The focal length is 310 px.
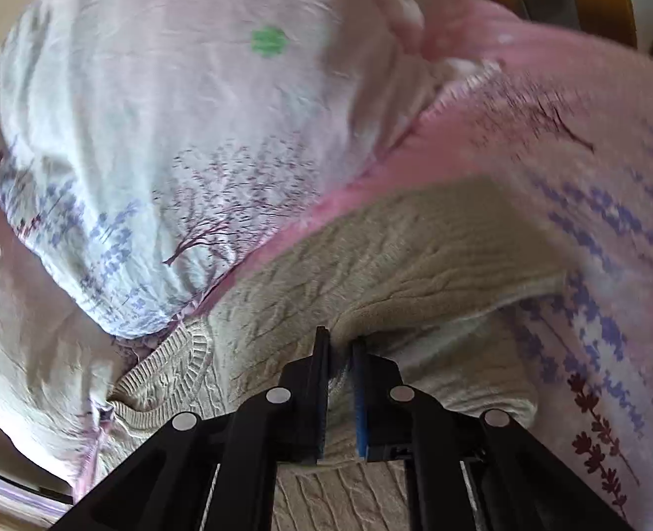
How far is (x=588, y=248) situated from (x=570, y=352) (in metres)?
0.055

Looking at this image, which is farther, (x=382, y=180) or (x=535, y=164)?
(x=382, y=180)

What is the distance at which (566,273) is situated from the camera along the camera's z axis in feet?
0.387

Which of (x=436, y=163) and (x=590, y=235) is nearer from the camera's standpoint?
(x=590, y=235)

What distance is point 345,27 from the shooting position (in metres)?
0.166

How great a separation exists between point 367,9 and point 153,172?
20.7 centimetres

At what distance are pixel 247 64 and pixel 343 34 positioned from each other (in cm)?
7.2

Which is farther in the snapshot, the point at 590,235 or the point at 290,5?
the point at 290,5

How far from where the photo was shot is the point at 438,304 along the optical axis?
4.81 inches

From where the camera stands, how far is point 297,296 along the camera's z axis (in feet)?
0.499

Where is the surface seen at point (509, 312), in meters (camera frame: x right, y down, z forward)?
(0.090, 0.024, 0.129)

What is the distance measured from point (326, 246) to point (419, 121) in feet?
0.508

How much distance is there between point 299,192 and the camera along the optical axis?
0.220 metres

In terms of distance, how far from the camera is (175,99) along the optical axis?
0.519ft

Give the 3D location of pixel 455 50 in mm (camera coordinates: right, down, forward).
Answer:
(140, -235, 251)

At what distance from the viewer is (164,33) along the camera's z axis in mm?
134

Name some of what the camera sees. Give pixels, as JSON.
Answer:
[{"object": "pink floral bedsheet", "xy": [637, 244]}]

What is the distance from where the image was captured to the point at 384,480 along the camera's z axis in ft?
0.407
